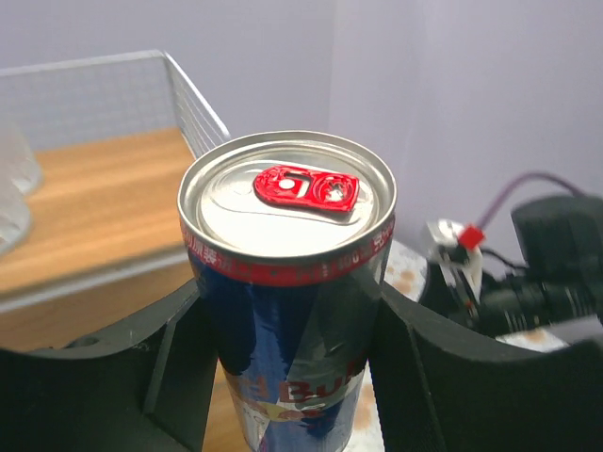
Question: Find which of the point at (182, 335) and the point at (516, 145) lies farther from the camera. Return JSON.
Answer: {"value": "point at (516, 145)"}

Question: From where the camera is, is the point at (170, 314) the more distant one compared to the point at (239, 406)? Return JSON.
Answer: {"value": false}

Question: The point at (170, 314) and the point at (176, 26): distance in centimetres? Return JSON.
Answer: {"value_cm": 64.5}

